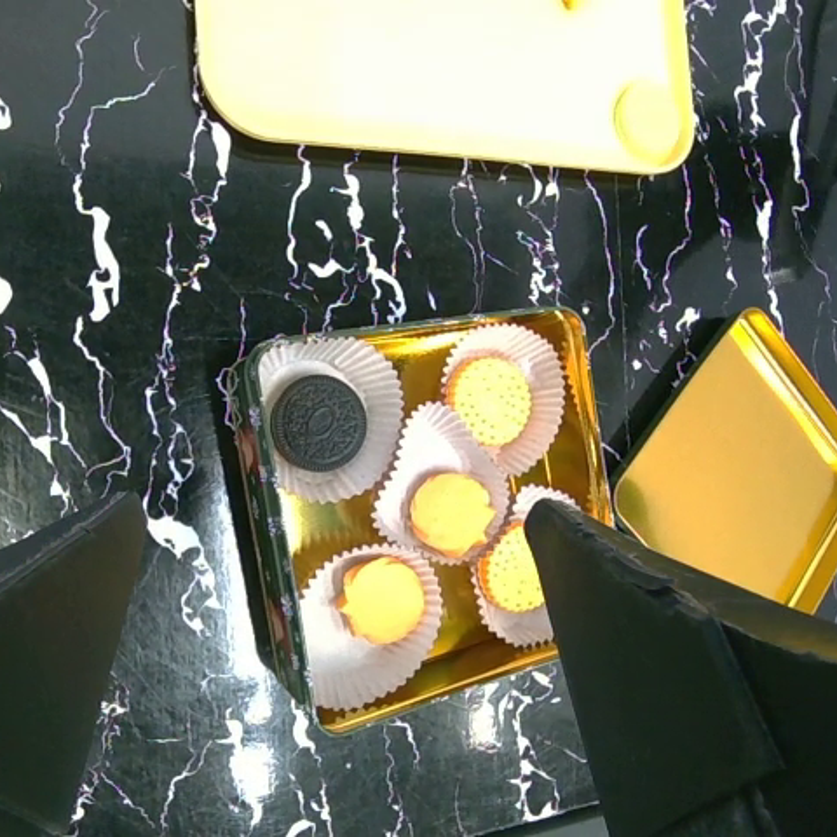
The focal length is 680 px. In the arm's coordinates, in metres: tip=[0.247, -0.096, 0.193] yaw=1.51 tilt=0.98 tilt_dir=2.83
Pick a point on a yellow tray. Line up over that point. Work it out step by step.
Yellow tray: pixel (752, 483)
Going straight down, the gripper lands at: (204, 491)
Offset right in the image ≈ 0.356 m
Offset up in the image ≈ 0.005 m
Image right, in the arm's axes = (cos(yaw), sin(yaw)) = (cos(1.51), sin(1.51)) = (0.061, 0.998)
Image up, in the arm's axes = (-sin(yaw), cos(yaw)) = (-0.998, 0.061)
Move = offset right * image right + offset up * image up = 0.356 * (0.061, 0.998) + 0.005 * (-0.998, 0.061) = (0.017, 0.356) m
New position = tip + move = (0.247, -0.096) + (0.017, 0.356) = (0.264, 0.260) m
Length of the move = sqrt(0.017^2 + 0.356^2) = 0.356 m
Lined up before the move (within 0.02 m)? 0.356 >= 0.02, so no
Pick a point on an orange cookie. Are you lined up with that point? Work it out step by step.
Orange cookie: pixel (489, 387)
Going straight down, the gripper lands at: (204, 491)
Offset right in the image ≈ 0.144 m
Offset up in the image ≈ 0.055 m
Image right, in the arm's axes = (cos(yaw), sin(yaw)) = (cos(1.51), sin(1.51)) = (0.061, 0.998)
Image up, in the arm's axes = (-sin(yaw), cos(yaw)) = (-0.998, 0.061)
Move = offset right * image right + offset up * image up = 0.144 * (0.061, 0.998) + 0.055 * (-0.998, 0.061) = (-0.046, 0.147) m
New position = tip + move = (0.247, -0.096) + (-0.046, 0.147) = (0.201, 0.051) m
Length of the move = sqrt((-0.046)^2 + 0.147^2) = 0.154 m
Lined up (within 0.02 m)? 0.154 >= 0.02, so no
